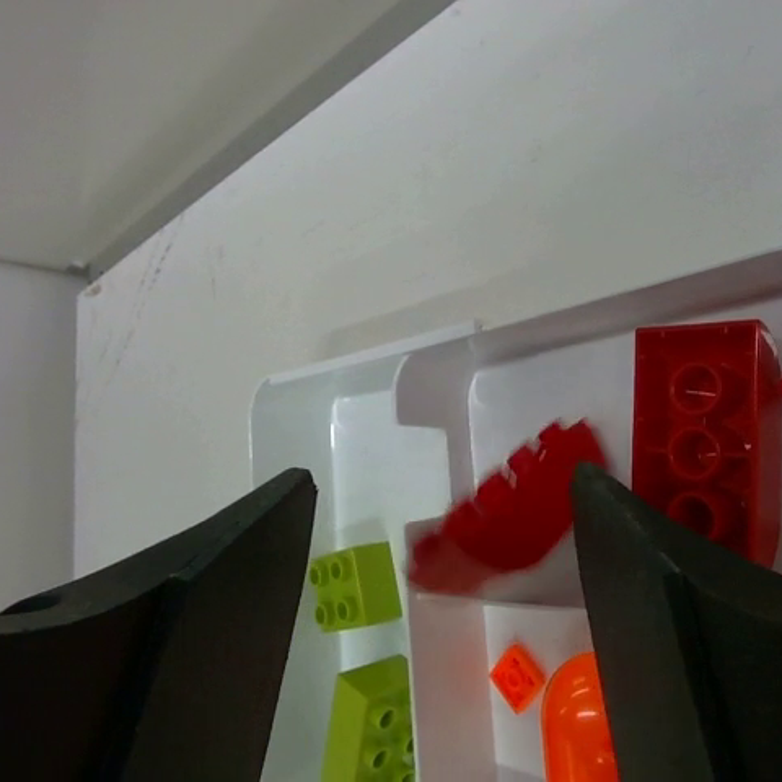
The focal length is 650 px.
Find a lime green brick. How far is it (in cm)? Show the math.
Location: (354, 579)
Edge pixels: (346, 550), (360, 627)
Span in pixels = sqrt((360 - 346)^2 + (627 - 550)^2) = 78 px
Actual span ≈ 3.0 cm
Distance from the camera = focal length * actual span / span in pixels = 650 * 3.0 / 78 = 25.0 cm
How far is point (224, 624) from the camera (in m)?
0.095
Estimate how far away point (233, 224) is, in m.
0.390
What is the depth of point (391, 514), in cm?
26.9
